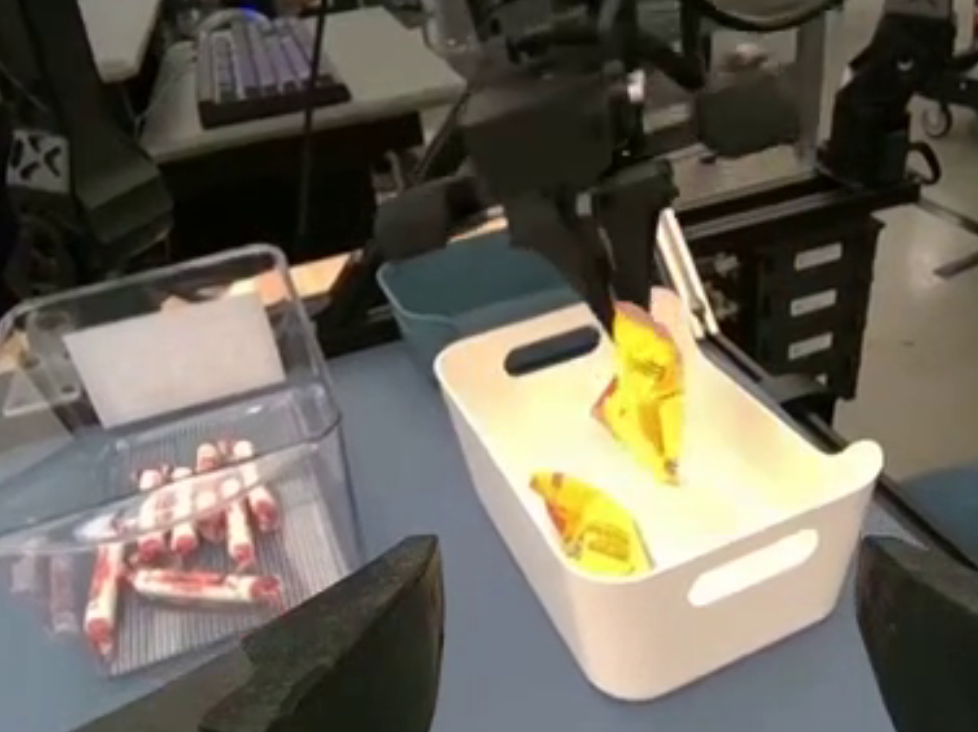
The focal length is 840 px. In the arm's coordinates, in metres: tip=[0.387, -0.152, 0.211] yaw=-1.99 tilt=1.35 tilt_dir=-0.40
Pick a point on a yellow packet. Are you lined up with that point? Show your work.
Yellow packet: at (644, 395)
Going straight down, the gripper lands: below the picture
Gap right in the picture: about 0.009 m
Gap up in the picture: about 0.235 m
Picture right, in the arm's axes = (cos(yaw), sin(yaw)) = (cos(-1.99), sin(-1.99)) = (-0.407, -0.913)
Picture up, in the arm's axes = (-sin(yaw), cos(yaw)) = (0.913, -0.407)
Move = gap right * picture right + gap up * picture up = 0.009 * (-0.407, -0.913) + 0.235 * (0.913, -0.407) = (0.211, -0.104) m
Target = tip + move = (0.387, -0.152) + (0.211, -0.104) = (0.598, -0.256) m
Distance to move = sqrt(0.211^2 + (-0.104)^2) = 0.235 m
Lined up (within 0.02 m)? 0.235 >= 0.02, so no
